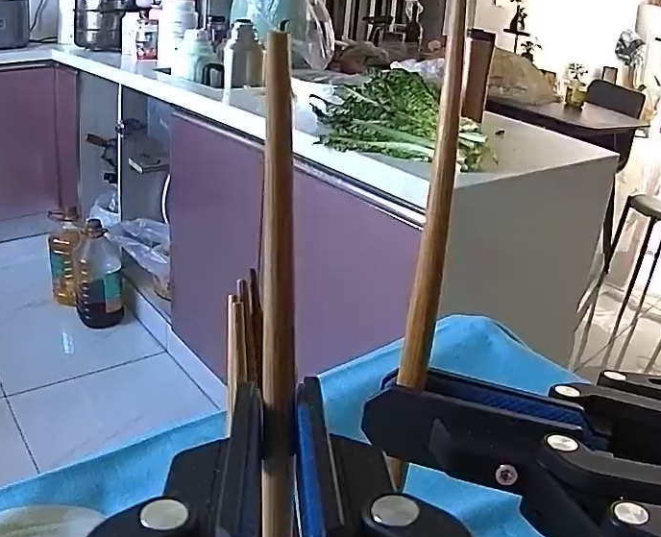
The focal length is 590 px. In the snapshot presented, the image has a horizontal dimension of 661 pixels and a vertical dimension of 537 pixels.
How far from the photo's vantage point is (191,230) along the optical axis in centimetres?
141.7

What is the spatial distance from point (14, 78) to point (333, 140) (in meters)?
1.637

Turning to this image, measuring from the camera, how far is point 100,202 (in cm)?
190.0

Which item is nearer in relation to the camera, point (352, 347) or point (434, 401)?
point (434, 401)

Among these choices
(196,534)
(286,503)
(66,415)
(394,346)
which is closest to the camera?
(196,534)

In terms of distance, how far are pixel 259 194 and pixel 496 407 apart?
102.6 centimetres

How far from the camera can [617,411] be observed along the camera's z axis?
141 mm

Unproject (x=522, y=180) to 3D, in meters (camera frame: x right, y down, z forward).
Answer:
(0.301, -0.135, 0.887)

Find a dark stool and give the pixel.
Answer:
(651, 223)

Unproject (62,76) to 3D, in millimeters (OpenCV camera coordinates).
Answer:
(-1002, -728, 1994)

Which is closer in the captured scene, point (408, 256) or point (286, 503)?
point (286, 503)

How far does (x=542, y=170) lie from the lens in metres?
0.928

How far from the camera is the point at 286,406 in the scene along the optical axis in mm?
113

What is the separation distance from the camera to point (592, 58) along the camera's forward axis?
503.9 cm

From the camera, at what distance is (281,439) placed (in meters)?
0.111

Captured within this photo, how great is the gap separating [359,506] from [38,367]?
1.683 m

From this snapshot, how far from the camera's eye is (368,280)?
93.6 centimetres

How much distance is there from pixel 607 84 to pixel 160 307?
2.250m
